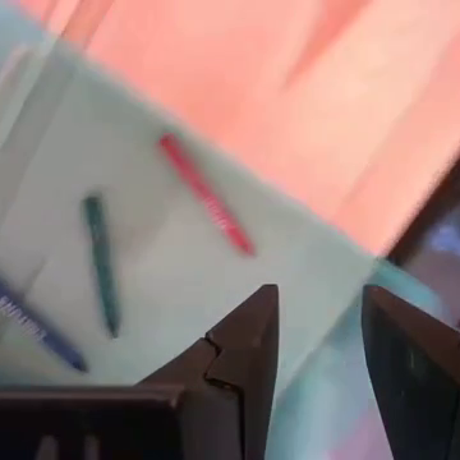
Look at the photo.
From the fingertips, how far forward (along the gripper axis) is the light green bin at (50, 192)? Answer in a sentence. Answer: Moving straight along its axis, the tool tip reaches the level of the light green bin at (50, 192) after 11.7 cm.
For the next grasp on the light green bin at (50, 192), shift left or shift right? Answer in a sentence. Answer: Relative to my fingers, the light green bin at (50, 192) is on my left.
